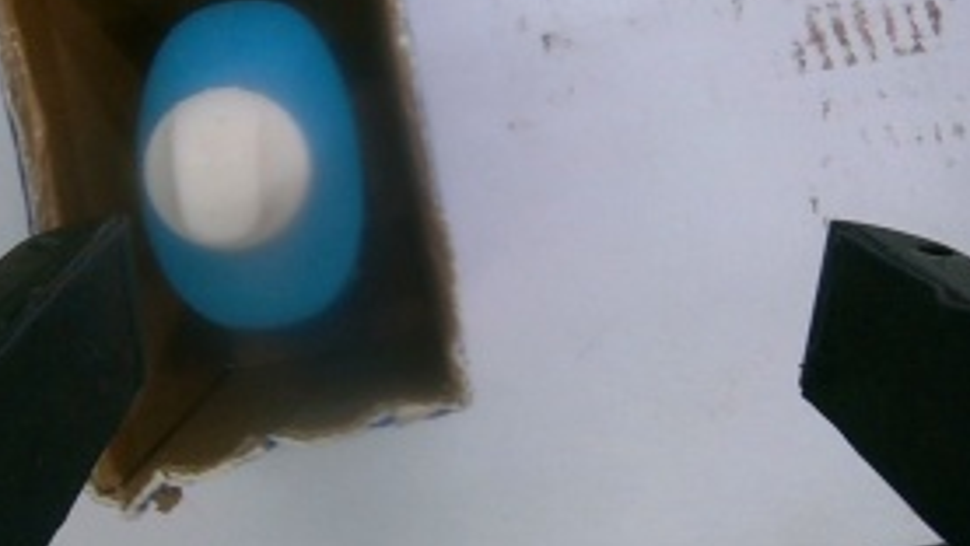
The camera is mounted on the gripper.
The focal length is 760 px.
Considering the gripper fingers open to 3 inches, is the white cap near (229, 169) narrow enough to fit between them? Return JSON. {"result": true}
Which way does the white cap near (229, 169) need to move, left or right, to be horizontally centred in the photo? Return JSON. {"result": "right"}
